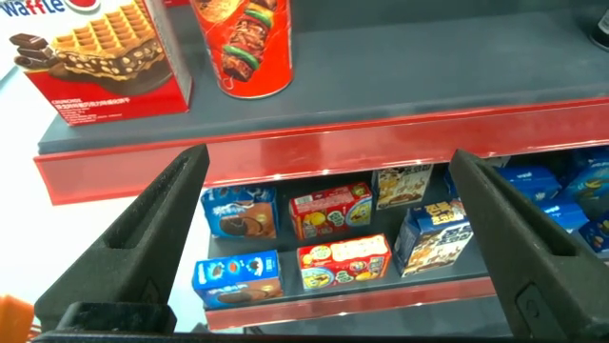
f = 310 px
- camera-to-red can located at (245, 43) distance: 22.7 cm
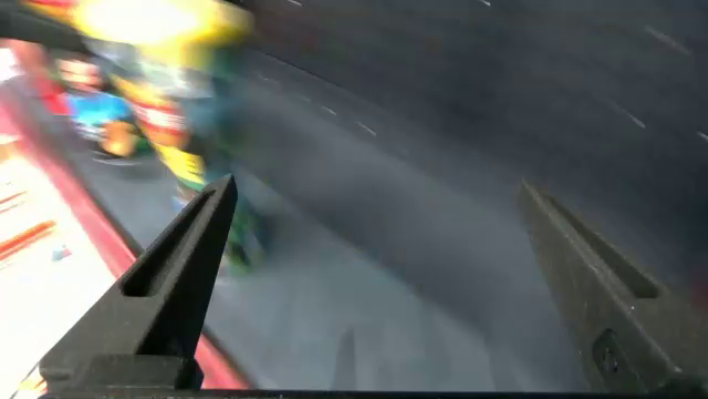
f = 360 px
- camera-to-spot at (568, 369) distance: 29.1 cm
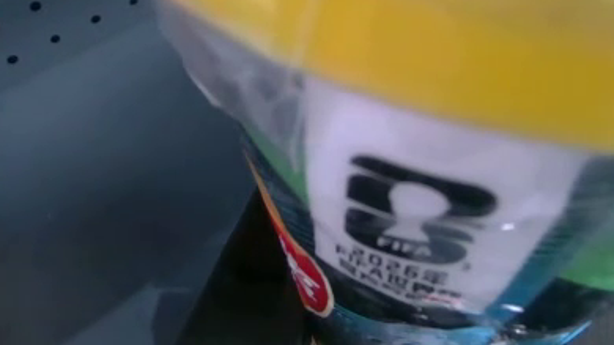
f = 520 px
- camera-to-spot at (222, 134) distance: 29.0 cm
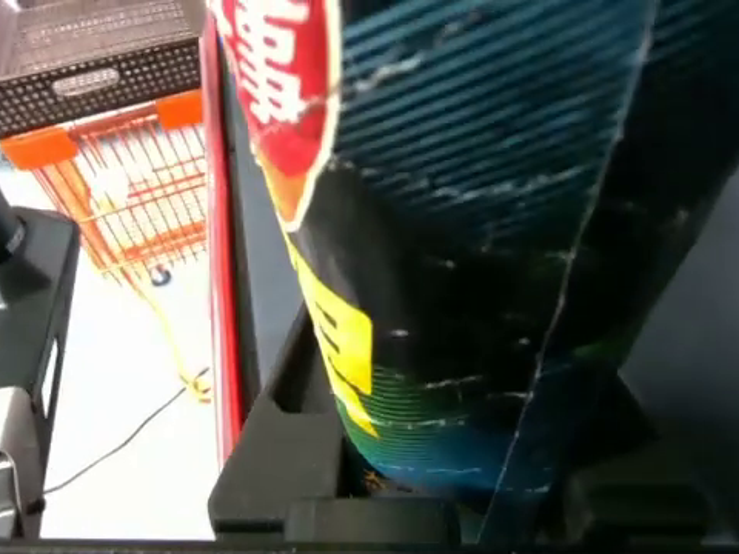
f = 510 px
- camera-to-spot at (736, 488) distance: 17.5 cm
